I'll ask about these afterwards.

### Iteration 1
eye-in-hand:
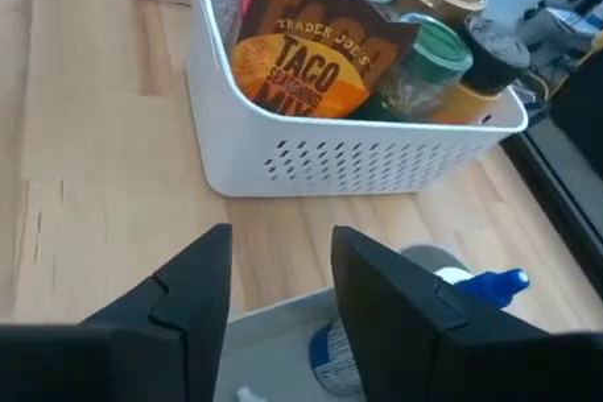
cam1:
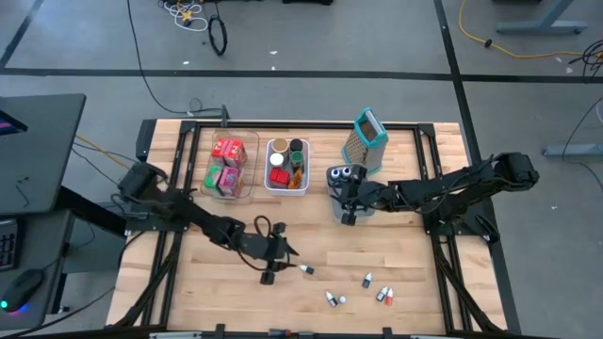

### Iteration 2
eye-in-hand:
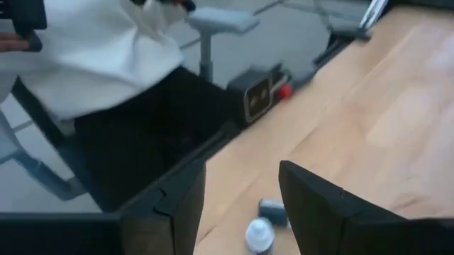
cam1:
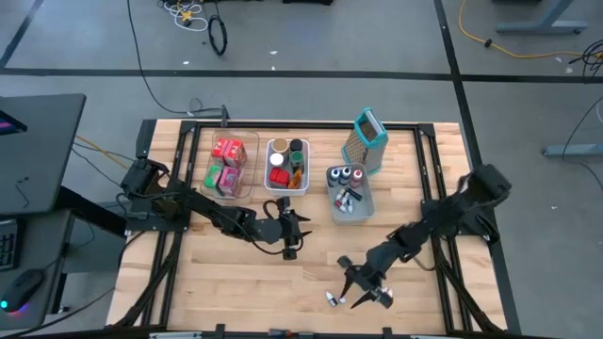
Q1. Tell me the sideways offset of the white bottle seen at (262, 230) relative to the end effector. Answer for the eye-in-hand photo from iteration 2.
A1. Right 1.3 cm

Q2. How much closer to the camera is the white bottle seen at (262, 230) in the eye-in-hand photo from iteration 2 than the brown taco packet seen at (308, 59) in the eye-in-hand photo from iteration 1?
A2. 8.0 cm

